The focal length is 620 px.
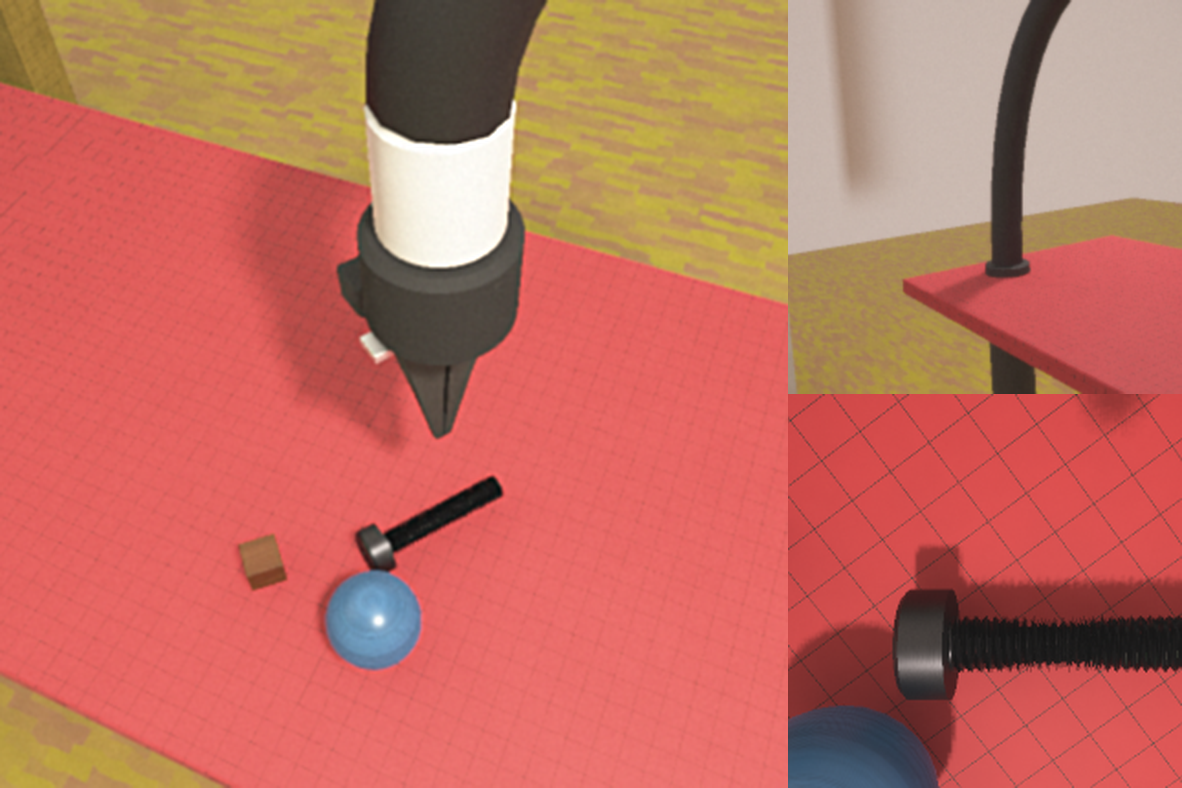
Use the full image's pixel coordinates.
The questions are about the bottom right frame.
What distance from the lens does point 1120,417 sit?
220 millimetres

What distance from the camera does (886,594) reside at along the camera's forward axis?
0.238 metres

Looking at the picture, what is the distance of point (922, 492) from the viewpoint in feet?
0.758

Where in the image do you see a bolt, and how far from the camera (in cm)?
[1007, 644], 20.7 cm

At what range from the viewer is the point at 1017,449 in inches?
8.87

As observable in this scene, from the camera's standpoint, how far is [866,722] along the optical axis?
0.670 feet

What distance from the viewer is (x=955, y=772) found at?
0.799ft

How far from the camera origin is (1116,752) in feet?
0.773
